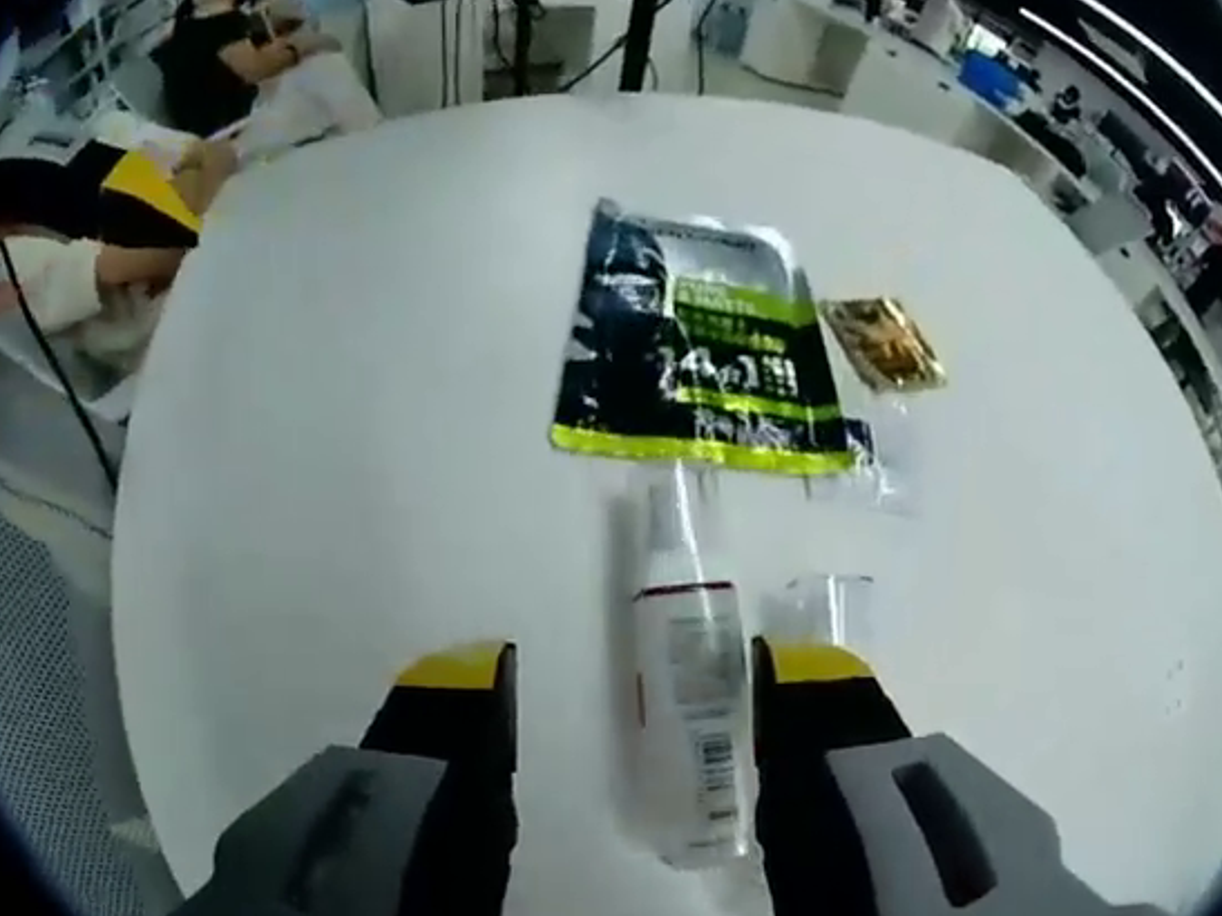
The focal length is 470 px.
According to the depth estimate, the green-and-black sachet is 20.4 cm from the camera.
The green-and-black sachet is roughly 11.8 cm across.
